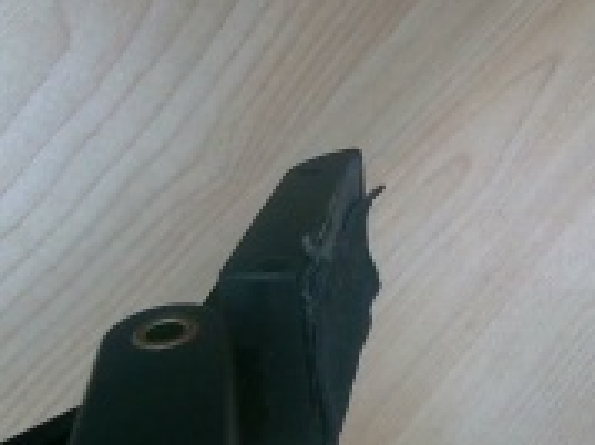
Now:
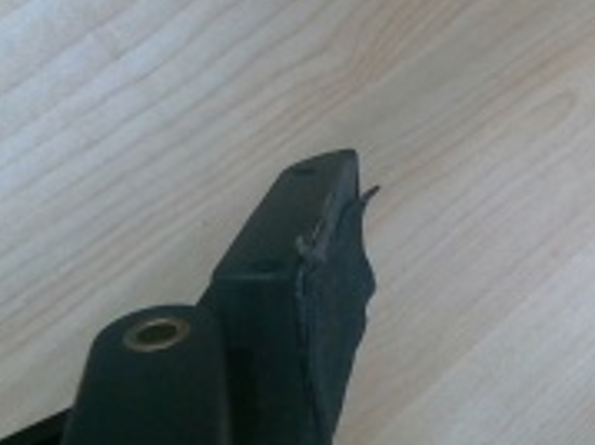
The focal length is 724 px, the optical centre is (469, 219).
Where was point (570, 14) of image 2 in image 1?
[451, 71]
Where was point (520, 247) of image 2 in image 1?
[434, 321]
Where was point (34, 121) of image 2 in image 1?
out of view
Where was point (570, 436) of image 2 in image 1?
out of view
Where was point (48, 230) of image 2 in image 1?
out of view
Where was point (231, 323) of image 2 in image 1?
on the gripper
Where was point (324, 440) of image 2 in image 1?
on the gripper
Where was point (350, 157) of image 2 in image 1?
on the gripper
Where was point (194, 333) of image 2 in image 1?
on the gripper
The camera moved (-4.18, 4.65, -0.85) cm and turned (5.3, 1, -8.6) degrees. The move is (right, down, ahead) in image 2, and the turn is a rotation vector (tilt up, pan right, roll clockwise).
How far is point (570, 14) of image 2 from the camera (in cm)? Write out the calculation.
Match in image 1: (451, 71)
Lens distortion: small
Corrected for the turn = (451, 71) rotated by (-5.3, -1, 8.6) degrees = (456, 137)
Shift in y = 137 - 14 = 123 px
Pixels from centre = 137 - 219 = -82 px
Depth = (focal length * move down - pixels from centre * move ahead) / shift = (724 * 4.65 - (-82) * (-0.85)) / 123 = (3366.6 - 69.7) / 123 = 3296.9 / 123 = 26.8 cm
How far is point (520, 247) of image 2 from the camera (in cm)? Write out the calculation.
Match in image 1: (434, 321)
Lens distortion: small
Corrected for the turn = (434, 321) rotated by (-5.3, -1, 8.6) degrees = (400, 383)
Shift in y = 383 - 247 = 136 px
Pixels from centre = 383 - 219 = 164 px
Depth = (focal length * move down - pixels from centre * move ahead) / shift = (724 * 4.65 - 164 * (-0.85)) / 136 = (3366.6 - (-139.4)) / 136 = 3506 / 136 = 25.8 cm
